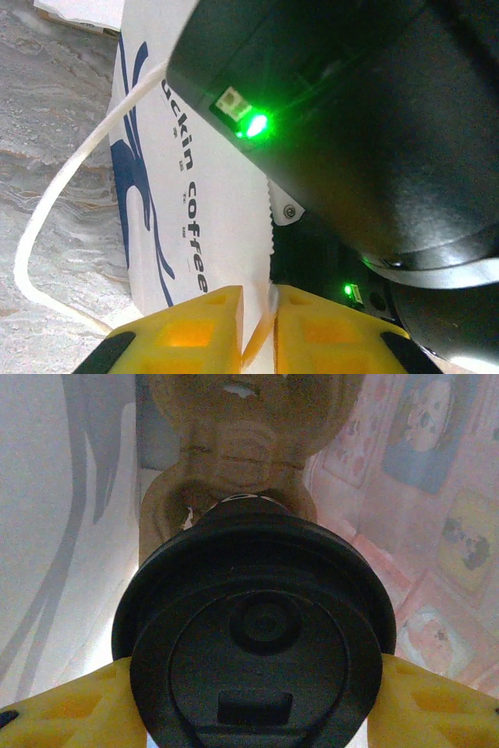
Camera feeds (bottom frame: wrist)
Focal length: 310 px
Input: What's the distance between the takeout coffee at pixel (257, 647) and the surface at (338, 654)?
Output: About 2.1 cm.
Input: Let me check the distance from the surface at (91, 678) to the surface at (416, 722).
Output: About 7.8 cm.
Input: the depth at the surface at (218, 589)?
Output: About 6.9 cm.
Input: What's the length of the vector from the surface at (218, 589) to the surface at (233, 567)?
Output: About 0.7 cm.
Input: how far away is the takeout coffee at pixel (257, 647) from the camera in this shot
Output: About 8.0 cm.
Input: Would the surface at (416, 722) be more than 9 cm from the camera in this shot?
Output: No.
